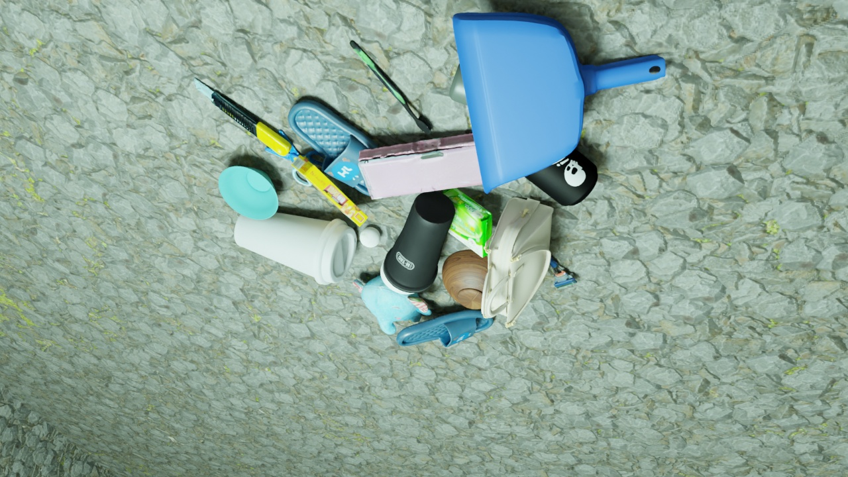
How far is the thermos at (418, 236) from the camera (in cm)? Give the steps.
Opposite edges: (441, 191), (400, 293)
Actual size parallel to the image plane ≈ 20.0 cm
Apparent size = sqrt((441 - 400)^2 + (293 - 191)^2) = 110 px
Focal length ≈ 610 px
Distance from the camera = focal length * actual size / apparent size = 610 * 20.0 / 110 = 110.9 cm
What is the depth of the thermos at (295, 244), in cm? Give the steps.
Opposite edges: (233, 236), (355, 250)
Actual size parallel to the image plane ≈ 24.3 cm
Apparent size = sqrt((355 - 233)^2 + (250 - 236)^2) = 123 px
Distance from the camera = focal length * actual size / apparent size = 610 * 24.3 / 123 = 120.5 cm
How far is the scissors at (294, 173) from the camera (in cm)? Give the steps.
Opposite edges: (278, 131), (323, 161)
Actual size parallel to the image plane ≈ 9.9 cm
Apparent size = sqrt((323 - 278)^2 + (161 - 131)^2) = 54 px
Distance from the camera = focal length * actual size / apparent size = 610 * 9.9 / 54 = 111.8 cm
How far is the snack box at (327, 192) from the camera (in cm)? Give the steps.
Opposite edges: (295, 158), (364, 223)
Actual size parallel to the image plane ≈ 17.1 cm
Apparent size = sqrt((364 - 295)^2 + (223 - 158)^2) = 95 px
Distance from the camera = focal length * actual size / apparent size = 610 * 17.1 / 95 = 109.8 cm
